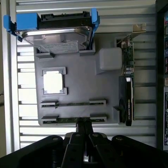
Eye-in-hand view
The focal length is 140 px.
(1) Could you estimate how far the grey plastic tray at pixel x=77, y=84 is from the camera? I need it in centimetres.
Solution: About 31.8 cm from the camera.
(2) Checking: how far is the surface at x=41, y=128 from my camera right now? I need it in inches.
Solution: Close to 13.0 in.
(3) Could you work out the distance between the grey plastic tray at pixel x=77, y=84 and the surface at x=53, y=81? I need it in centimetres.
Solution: Just about 5.5 cm.
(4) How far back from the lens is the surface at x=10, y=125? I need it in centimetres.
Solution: It's about 32.4 cm away.
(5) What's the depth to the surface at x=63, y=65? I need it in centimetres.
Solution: That's 31.7 cm.
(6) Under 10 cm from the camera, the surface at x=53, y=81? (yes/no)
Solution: No
